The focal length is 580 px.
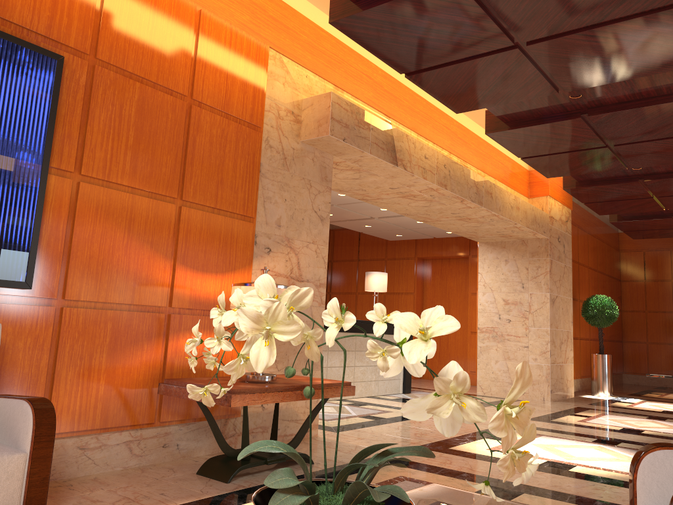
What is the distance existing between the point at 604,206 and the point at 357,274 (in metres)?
6.04

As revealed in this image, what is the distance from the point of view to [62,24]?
3702 mm

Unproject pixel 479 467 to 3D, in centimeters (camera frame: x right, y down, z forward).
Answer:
(111, 185, 452)

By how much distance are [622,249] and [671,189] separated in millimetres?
7781

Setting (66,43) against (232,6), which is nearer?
(66,43)

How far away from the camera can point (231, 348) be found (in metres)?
1.13

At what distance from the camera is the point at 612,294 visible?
48.4ft

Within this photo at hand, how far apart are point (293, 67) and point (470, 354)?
830 cm

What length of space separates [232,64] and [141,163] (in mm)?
1287

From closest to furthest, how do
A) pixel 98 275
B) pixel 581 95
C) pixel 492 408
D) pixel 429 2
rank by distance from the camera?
pixel 98 275 → pixel 429 2 → pixel 581 95 → pixel 492 408

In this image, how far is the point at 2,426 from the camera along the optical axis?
9.40 feet

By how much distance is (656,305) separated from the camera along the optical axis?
15001mm

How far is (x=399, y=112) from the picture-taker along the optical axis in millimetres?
7010

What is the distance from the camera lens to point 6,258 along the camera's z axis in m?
3.30

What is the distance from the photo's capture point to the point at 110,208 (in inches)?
153

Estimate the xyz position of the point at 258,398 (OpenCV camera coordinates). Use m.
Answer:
(-0.49, 1.06, 3.65)

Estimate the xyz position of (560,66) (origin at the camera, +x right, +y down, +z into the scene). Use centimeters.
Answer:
(190, -137, 493)

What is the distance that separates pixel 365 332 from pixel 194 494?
109 inches

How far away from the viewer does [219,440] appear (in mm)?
3983

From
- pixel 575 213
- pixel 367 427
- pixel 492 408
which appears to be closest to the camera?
pixel 367 427

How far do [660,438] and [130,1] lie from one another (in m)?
6.75

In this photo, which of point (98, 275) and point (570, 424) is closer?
point (98, 275)

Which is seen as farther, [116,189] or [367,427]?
[367,427]
